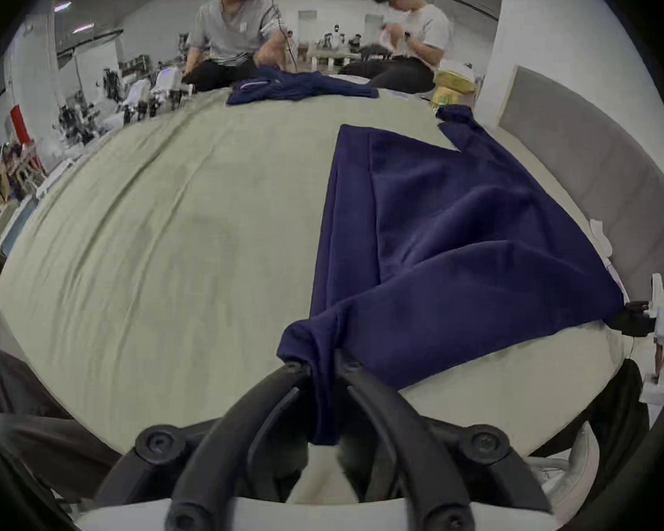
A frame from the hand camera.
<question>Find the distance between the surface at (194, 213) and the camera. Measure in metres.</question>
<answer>~0.229 metres</answer>
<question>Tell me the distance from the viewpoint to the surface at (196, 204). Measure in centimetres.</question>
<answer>~23.8 centimetres</answer>
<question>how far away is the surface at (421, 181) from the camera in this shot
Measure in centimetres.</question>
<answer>~24.8 centimetres</answer>
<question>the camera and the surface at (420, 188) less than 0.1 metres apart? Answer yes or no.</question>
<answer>no</answer>
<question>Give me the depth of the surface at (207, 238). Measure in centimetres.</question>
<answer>~21.0 centimetres</answer>
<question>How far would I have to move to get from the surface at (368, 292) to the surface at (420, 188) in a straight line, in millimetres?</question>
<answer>~164 millimetres</answer>
